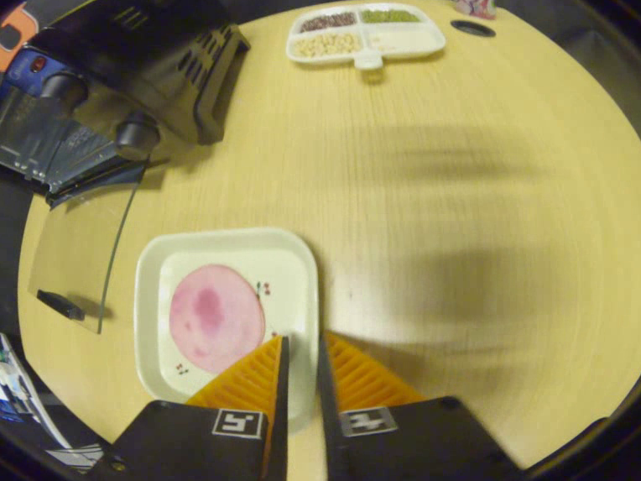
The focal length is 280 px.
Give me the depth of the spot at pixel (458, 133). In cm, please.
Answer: 16.1
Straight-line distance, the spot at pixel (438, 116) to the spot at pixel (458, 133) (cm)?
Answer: 2.2
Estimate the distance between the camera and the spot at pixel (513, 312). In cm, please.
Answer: 12.7
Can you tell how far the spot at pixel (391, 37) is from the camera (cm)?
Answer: 18.5
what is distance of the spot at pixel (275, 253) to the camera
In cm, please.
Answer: 17.3
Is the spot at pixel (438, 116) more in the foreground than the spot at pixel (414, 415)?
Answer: no
